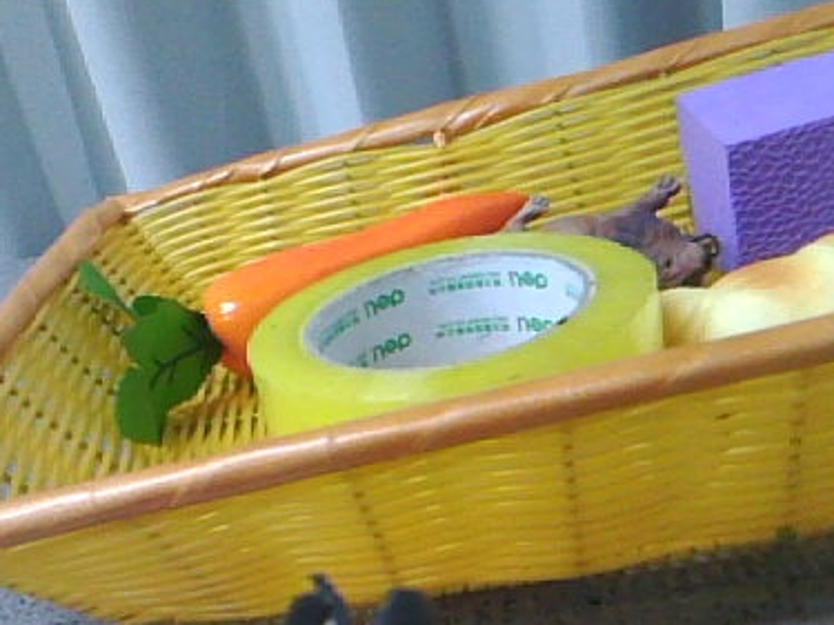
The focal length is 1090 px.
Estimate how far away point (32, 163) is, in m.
0.721
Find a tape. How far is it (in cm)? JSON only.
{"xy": [454, 325], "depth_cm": 34.3}
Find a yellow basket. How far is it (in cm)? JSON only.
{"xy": [361, 497], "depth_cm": 23.0}
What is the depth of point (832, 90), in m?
0.351
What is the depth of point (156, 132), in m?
0.683
